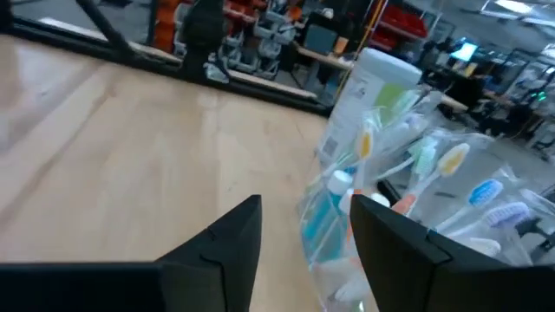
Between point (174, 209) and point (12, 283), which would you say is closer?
point (12, 283)

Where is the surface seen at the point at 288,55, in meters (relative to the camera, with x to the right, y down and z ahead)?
(0.080, -0.837, 2.294)

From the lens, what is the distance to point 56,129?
14.26 inches

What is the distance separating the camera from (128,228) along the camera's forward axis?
280 millimetres

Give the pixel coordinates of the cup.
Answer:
(408, 208)

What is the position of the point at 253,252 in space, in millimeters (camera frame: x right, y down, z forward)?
(-8, 30, 87)

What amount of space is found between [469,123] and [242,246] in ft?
19.592

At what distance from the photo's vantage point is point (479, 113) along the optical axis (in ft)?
15.752

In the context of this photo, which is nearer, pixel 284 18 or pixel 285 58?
pixel 284 18

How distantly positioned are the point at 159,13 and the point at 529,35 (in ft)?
17.167

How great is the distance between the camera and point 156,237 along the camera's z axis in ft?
0.926

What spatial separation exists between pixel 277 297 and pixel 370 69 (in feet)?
1.168

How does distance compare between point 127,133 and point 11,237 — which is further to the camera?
point 127,133

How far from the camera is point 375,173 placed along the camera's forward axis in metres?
0.346

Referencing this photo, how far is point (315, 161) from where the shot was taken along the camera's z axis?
0.533m

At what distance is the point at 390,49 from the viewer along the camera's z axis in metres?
3.829

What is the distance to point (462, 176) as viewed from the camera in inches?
9.60

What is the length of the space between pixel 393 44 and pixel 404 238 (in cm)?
434.5
